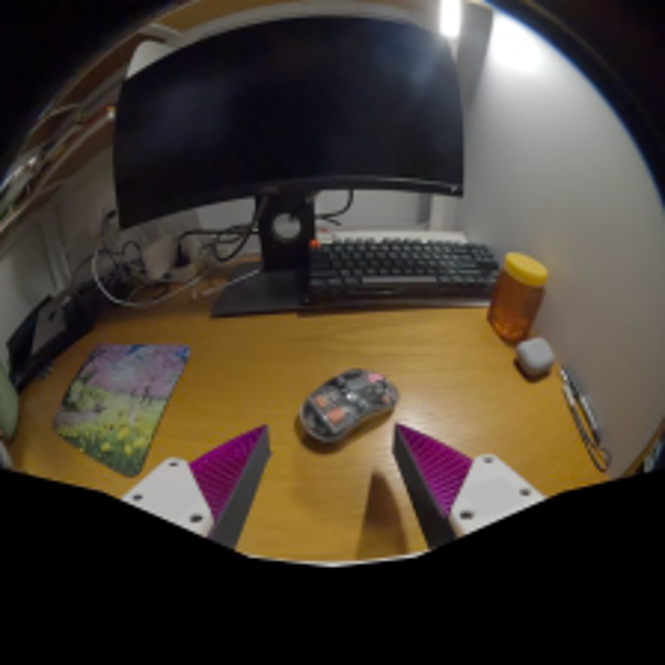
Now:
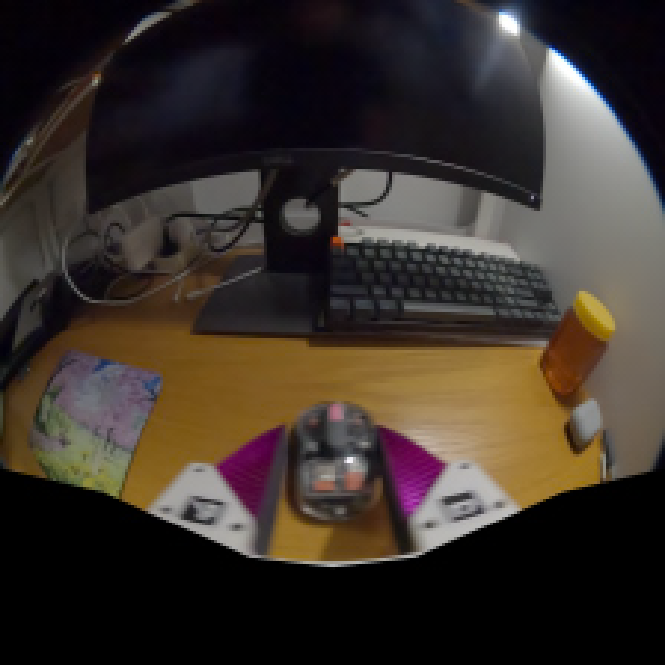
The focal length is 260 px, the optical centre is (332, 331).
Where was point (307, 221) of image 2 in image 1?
[291, 230]
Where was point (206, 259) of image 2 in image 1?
[213, 268]
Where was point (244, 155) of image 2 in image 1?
[245, 187]
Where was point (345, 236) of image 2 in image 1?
[322, 239]
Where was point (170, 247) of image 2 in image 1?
[182, 260]
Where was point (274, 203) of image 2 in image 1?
[266, 219]
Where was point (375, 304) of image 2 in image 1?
[342, 281]
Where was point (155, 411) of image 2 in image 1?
[185, 369]
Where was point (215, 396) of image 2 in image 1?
[232, 353]
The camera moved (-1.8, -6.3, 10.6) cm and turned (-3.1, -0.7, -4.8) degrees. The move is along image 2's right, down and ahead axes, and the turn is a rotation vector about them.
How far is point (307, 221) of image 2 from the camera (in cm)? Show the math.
In image 1: (291, 230)
Lens distortion: too large to triangulate
Depth: about 33.7 cm
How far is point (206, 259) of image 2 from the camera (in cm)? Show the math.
In image 1: (213, 268)
Lens distortion: too large to triangulate
Depth: about 43.7 cm
